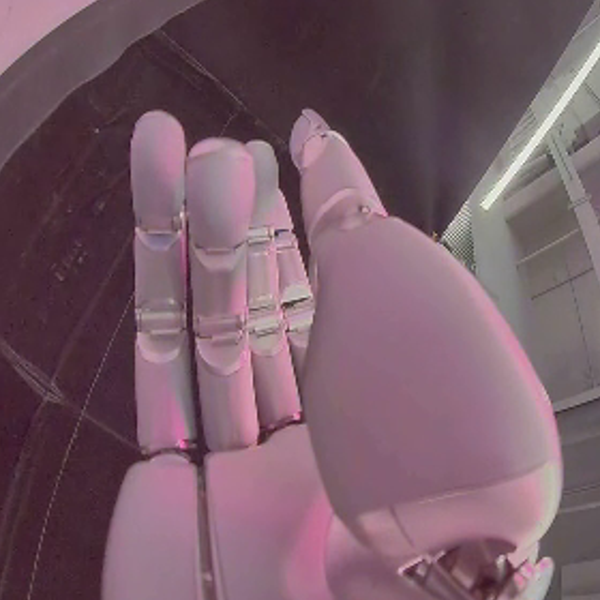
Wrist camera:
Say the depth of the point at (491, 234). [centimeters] 197.4 centimeters
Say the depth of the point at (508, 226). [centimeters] 232.3 centimeters
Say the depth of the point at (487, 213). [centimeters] 204.2 centimeters
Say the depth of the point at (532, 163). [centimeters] 217.8 centimeters
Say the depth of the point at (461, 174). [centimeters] 105.3 centimeters
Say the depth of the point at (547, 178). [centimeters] 202.5 centimeters
